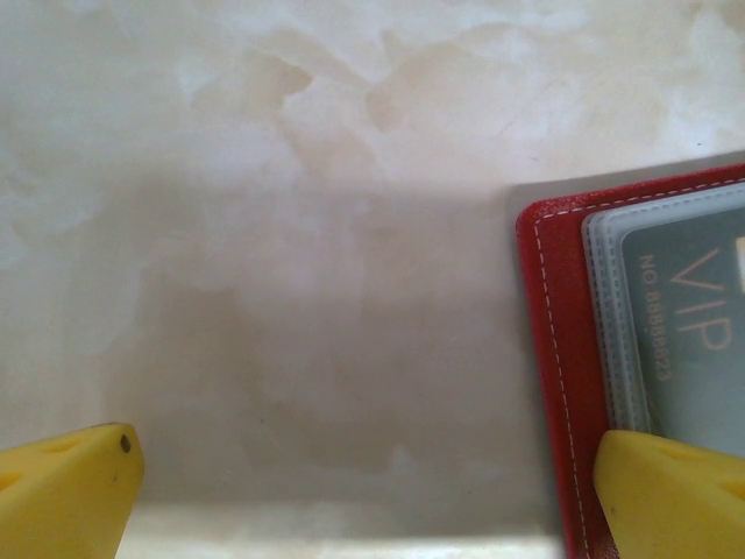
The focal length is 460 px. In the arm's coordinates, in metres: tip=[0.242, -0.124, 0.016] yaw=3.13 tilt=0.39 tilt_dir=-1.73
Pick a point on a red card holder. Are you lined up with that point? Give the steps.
Red card holder: at (550, 227)
Going straight down, the gripper lands at: (367, 438)
Error right in the image ≈ 0.035 m
Error up in the image ≈ 0.045 m
Image right, in the arm's axes = (cos(yaw), sin(yaw)) = (cos(3.13), sin(3.13)) = (-1.000, 0.012)
Image up, in the arm's axes = (-sin(yaw), cos(yaw)) = (-0.012, -1.000)
Move = error right · image right + error up · image up = 0.035 · (-1.000, 0.012) + 0.045 · (-0.012, -1.000) = (-0.036, -0.045) m
New position = tip + move = (0.242, -0.124) + (-0.036, -0.045) = (0.206, -0.169) m
Length of the move = √((-0.036)² + (-0.045)²) = 0.058 m
Lined up (within 0.02 m)? 0.058 ≥ 0.02, so no
